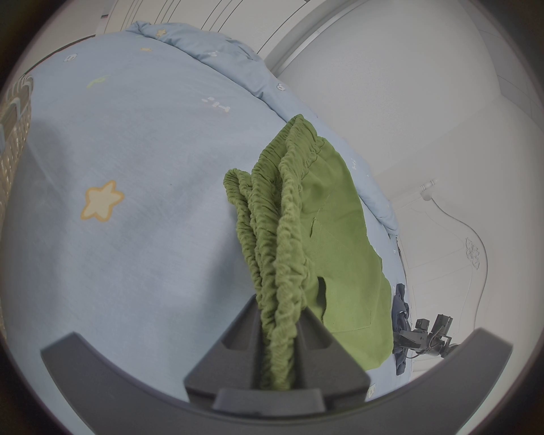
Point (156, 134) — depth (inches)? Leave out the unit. 4.4
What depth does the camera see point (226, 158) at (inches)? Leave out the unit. 6.4
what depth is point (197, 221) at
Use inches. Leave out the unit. 4.4
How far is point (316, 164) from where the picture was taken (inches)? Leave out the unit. 4.4
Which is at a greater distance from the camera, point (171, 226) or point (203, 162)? point (203, 162)
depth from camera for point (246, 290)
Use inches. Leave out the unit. 4.4
